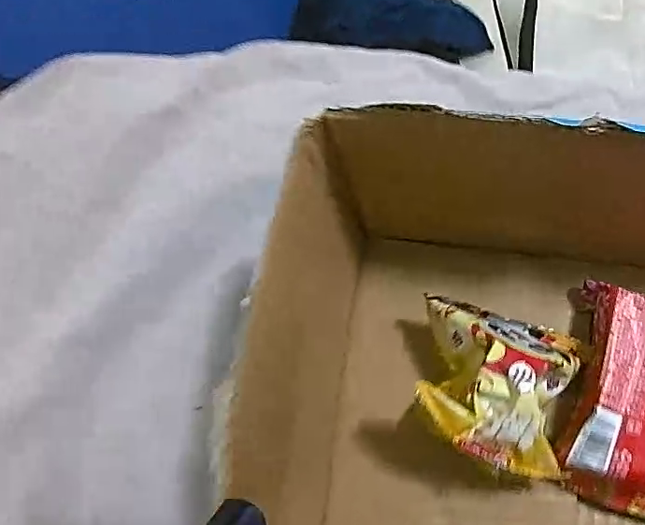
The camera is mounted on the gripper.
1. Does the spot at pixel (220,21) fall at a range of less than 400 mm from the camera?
No
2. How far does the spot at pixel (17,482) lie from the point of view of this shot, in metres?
About 0.285 m
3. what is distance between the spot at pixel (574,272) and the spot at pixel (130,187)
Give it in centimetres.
About 25.8 cm
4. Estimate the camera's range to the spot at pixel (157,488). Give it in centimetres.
About 27.3 cm
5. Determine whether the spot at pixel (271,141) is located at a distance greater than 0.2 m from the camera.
Yes
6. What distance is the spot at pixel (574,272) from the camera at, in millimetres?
About 270 mm
